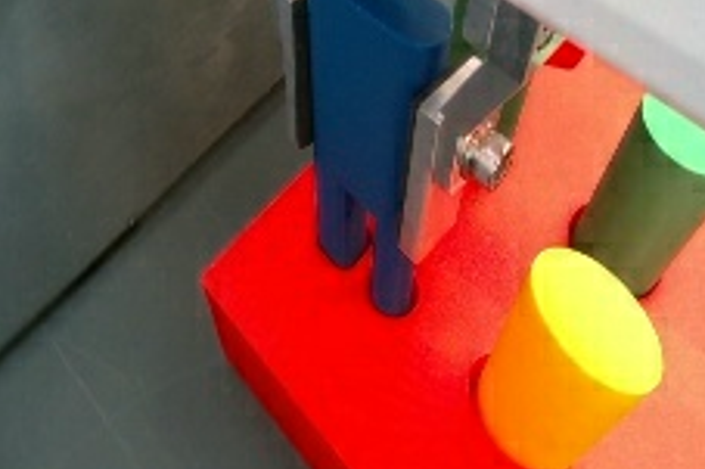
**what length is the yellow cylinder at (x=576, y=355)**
5.4 centimetres

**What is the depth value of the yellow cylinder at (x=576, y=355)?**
11.8 centimetres

